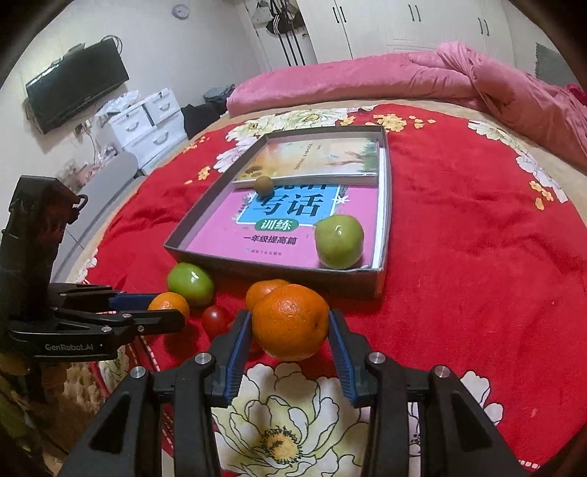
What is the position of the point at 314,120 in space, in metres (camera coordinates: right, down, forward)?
(0.052, -0.302, 0.433)

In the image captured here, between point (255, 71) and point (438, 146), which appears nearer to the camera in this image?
point (438, 146)

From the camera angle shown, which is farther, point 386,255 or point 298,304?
point 386,255

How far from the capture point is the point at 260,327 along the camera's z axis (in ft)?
0.35

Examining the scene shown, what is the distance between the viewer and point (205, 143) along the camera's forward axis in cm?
53.3

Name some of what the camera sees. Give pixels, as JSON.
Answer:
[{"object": "pink quilt", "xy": [422, 79]}, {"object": "wall television", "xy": [75, 86]}]

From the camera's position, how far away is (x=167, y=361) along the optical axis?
0.17 m

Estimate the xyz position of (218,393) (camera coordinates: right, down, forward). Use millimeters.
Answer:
(-24, 46, 63)

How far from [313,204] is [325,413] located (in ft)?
0.68

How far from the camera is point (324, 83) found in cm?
56.6

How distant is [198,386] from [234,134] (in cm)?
57.1

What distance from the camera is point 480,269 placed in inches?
5.59

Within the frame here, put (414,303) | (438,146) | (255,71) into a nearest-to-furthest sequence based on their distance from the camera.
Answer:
(414,303), (438,146), (255,71)

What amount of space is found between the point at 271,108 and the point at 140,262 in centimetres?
69.1

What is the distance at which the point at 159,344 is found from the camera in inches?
7.23

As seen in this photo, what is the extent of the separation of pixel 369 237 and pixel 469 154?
0.23 metres

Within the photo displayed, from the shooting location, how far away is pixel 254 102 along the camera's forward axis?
0.68m

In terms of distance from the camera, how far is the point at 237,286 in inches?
8.12
